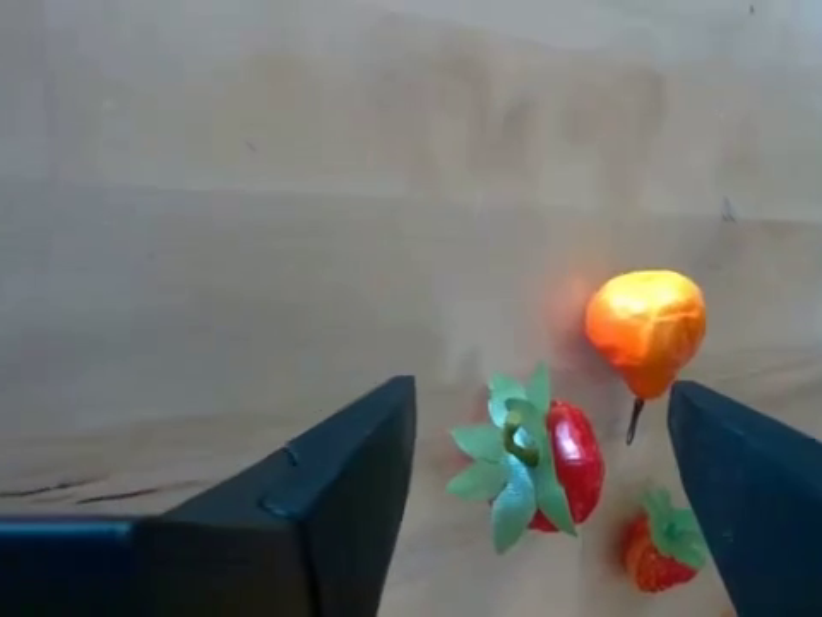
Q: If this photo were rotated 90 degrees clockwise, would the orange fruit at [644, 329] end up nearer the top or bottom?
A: bottom
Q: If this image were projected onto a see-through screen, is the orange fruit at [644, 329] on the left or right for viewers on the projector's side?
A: right
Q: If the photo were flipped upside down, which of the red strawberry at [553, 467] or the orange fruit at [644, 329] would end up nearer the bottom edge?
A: the orange fruit
